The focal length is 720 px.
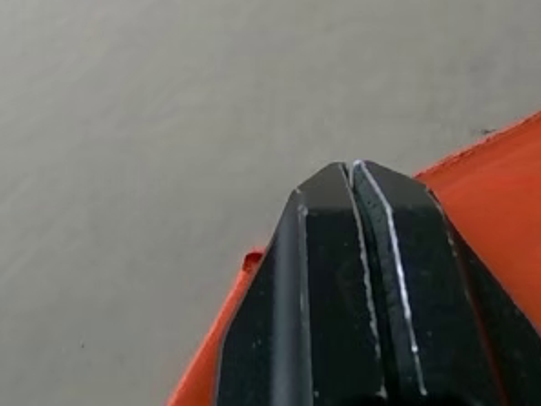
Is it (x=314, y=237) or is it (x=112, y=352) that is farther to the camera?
(x=112, y=352)

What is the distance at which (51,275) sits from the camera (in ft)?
0.363

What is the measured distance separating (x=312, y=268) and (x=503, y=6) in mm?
66

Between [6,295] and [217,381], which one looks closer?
[217,381]

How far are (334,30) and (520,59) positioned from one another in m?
0.030

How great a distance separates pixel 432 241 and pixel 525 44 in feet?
0.164

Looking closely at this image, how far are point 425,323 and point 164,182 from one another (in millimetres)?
59

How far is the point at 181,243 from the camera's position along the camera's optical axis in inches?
4.23

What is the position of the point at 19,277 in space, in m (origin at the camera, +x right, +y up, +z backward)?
(-0.038, -0.011, -0.112)

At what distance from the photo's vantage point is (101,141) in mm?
119

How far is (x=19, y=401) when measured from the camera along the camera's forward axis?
0.103 meters

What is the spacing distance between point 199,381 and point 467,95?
5.6 cm

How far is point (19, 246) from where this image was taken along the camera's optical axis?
0.114 meters

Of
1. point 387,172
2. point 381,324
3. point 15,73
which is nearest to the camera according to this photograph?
point 381,324

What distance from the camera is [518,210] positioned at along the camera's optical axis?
9.7 centimetres

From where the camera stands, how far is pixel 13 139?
123 millimetres

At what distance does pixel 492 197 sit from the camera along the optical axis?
0.324 ft

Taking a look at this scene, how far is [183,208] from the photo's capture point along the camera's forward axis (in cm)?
11.0

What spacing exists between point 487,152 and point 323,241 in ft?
0.131

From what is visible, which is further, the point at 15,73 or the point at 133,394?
the point at 15,73

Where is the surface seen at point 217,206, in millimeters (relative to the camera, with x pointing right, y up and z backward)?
(-8, 0, -109)

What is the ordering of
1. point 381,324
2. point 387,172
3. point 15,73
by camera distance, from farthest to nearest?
point 15,73
point 387,172
point 381,324

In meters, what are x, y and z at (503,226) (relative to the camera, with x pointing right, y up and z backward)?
(0.031, -0.003, -0.096)
